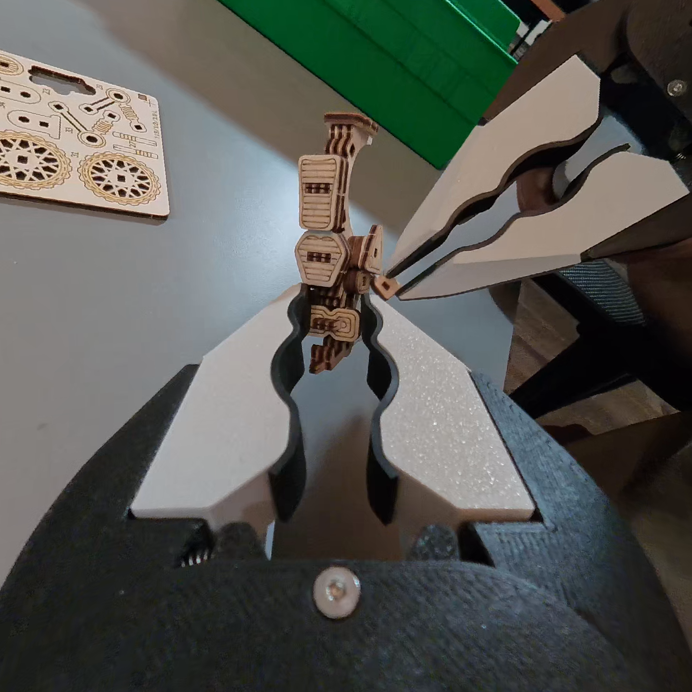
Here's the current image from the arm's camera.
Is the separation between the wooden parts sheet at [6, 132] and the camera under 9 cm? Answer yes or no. No.
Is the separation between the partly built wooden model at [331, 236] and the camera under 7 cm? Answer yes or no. No.
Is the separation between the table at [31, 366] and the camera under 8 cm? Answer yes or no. No.
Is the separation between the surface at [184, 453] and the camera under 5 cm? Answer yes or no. No.
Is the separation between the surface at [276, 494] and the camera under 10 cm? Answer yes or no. Yes.
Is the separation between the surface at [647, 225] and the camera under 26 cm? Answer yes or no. Yes.
